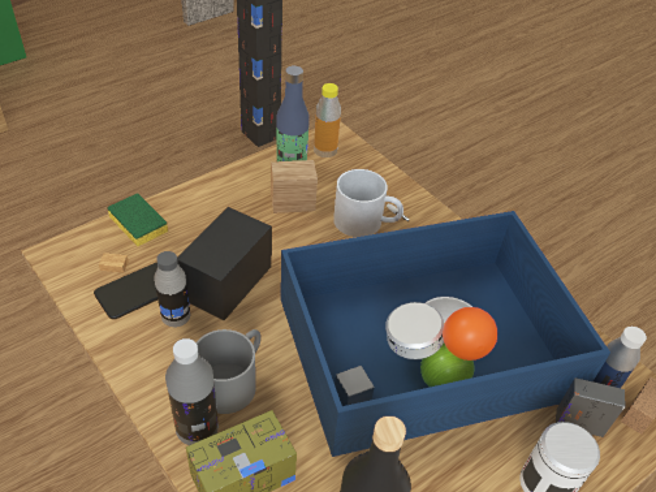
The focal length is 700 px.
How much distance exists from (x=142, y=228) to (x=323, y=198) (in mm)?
348

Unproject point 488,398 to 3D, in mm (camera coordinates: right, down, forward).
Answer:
(226, 216, 986)

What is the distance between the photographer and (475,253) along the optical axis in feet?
4.030

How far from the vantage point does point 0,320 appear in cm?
203.7

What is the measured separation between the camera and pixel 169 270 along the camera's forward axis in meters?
1.039

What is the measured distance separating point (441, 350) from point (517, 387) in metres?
0.116

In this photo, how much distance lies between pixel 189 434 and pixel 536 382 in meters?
0.492

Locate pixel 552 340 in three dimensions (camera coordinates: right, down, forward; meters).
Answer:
(0.355, 0.150, 1.118)

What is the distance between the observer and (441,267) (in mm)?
1229

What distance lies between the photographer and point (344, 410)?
89.5 centimetres

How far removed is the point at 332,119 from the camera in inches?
54.55

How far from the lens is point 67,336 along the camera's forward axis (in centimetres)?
201.3

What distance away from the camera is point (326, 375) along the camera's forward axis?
931mm

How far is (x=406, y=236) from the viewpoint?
1143 mm

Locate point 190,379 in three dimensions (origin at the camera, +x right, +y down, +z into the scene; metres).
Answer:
(-0.173, 0.168, 0.873)
